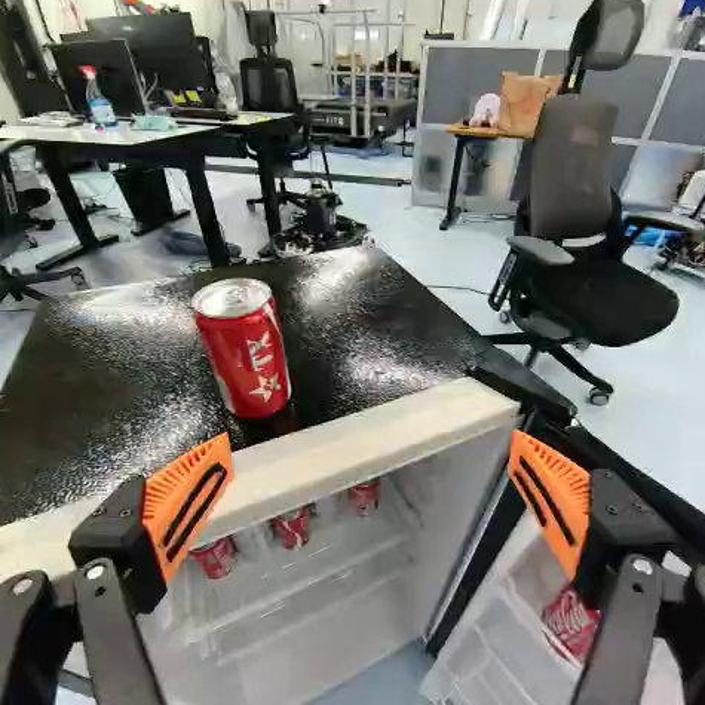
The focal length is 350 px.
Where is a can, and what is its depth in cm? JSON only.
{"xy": [244, 349], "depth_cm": 25.1}
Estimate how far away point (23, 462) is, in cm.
25.6
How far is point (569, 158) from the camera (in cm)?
118.9
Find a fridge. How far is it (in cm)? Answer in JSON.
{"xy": [60, 417], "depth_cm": 29.0}
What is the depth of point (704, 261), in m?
2.19
